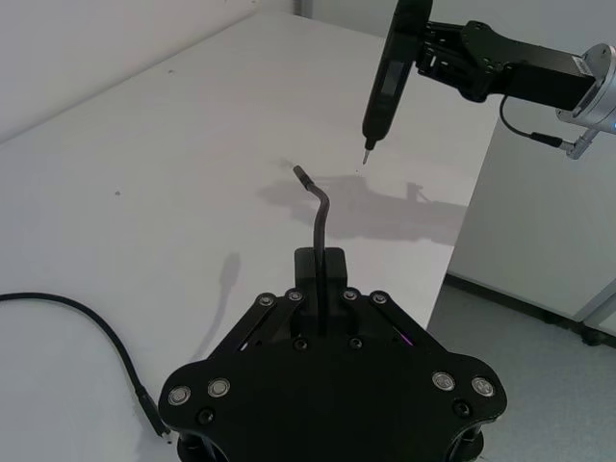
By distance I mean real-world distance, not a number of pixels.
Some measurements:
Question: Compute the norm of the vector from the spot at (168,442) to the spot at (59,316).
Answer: 13.8 cm

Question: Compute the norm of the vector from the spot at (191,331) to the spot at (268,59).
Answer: 54.8 cm

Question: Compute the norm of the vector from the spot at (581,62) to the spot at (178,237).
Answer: 37.6 cm

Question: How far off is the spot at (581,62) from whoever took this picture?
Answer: 29.2 cm

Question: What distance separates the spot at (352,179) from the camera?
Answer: 45.6 cm

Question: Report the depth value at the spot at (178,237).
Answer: 37.4 cm

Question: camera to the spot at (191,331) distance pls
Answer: 30.9 cm

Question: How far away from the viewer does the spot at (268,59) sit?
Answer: 68.7 cm

